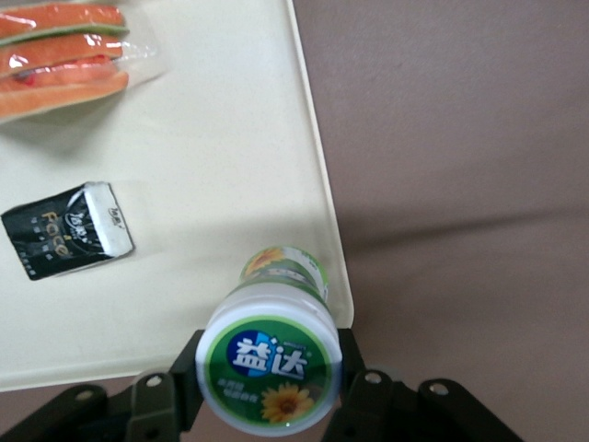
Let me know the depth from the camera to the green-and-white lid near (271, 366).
4.9 inches.
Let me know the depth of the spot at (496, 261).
9.4 inches.
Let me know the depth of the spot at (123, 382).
11.7 inches.
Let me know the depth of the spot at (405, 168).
9.2 inches.
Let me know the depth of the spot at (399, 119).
9.0 inches.
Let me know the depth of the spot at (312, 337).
4.9 inches.
